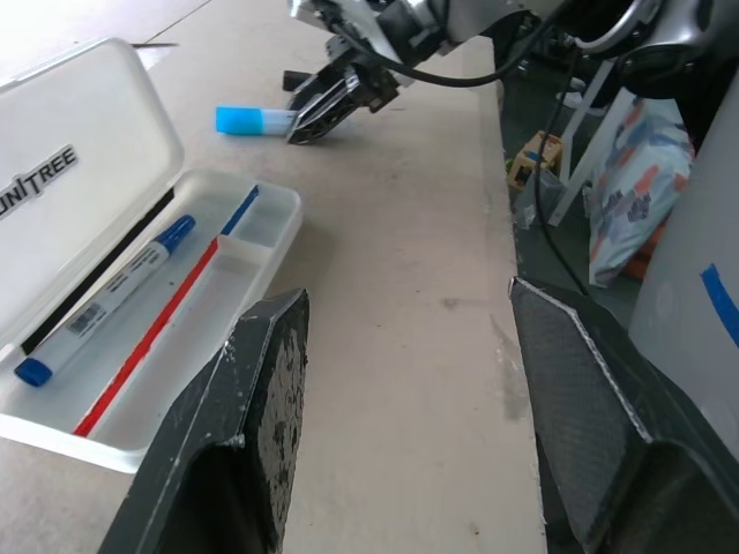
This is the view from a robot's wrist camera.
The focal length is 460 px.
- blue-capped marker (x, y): [105, 302]
